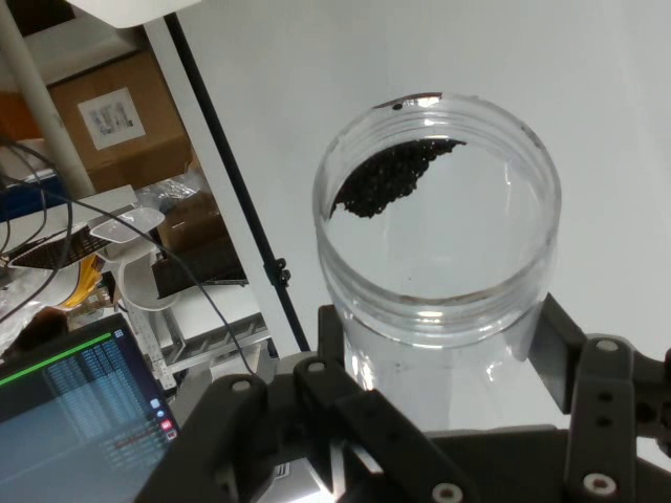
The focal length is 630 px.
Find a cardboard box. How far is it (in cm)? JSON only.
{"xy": [117, 110], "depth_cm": 126.3}
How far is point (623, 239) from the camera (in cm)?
104.9
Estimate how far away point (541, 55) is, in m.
0.971
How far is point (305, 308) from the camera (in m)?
1.168
